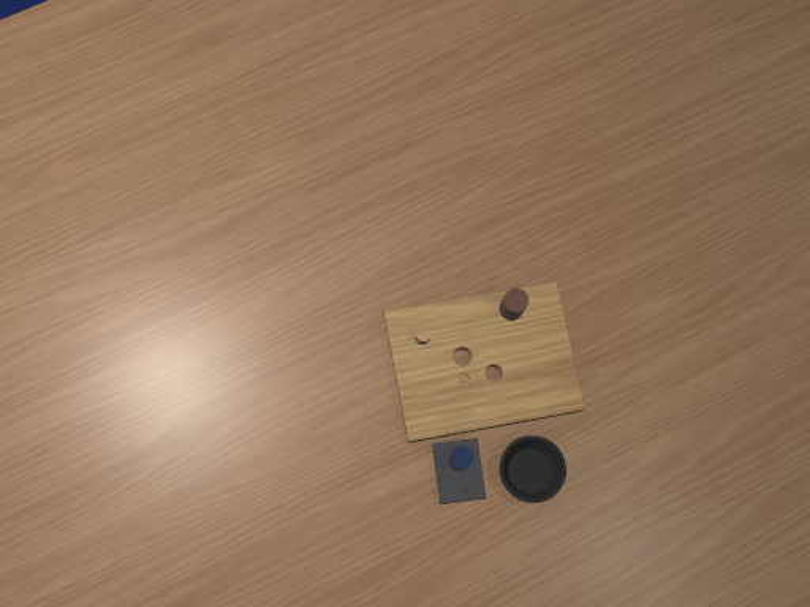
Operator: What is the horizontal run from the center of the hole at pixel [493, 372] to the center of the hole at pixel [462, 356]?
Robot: approximately 3.6 cm
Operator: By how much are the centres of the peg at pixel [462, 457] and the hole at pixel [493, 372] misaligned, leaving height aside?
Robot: approximately 9.6 cm
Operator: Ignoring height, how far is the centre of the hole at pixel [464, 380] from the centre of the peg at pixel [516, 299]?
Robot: approximately 9.0 cm
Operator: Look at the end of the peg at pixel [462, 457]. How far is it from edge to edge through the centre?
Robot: approximately 2.3 cm
